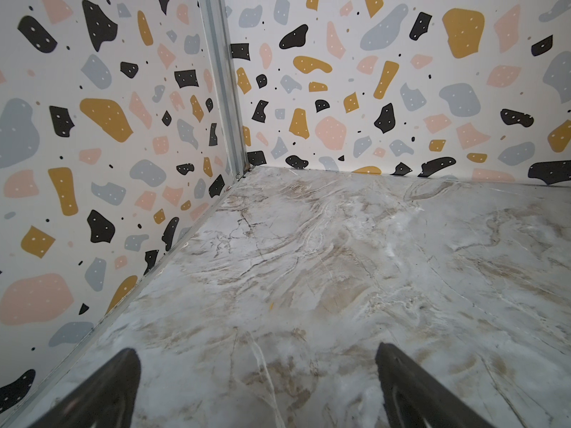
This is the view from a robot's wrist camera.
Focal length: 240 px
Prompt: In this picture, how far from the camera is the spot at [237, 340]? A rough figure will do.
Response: 21 cm.

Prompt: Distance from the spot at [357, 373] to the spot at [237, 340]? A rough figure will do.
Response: 10 cm.

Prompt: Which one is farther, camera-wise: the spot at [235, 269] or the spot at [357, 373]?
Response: The spot at [235, 269].

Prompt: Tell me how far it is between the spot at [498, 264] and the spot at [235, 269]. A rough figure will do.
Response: 28 cm.

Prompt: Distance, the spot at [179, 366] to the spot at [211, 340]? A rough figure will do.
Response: 3 cm.

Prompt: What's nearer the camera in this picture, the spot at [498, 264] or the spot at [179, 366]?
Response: The spot at [179, 366].

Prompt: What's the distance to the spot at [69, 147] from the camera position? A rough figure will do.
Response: 24 cm.

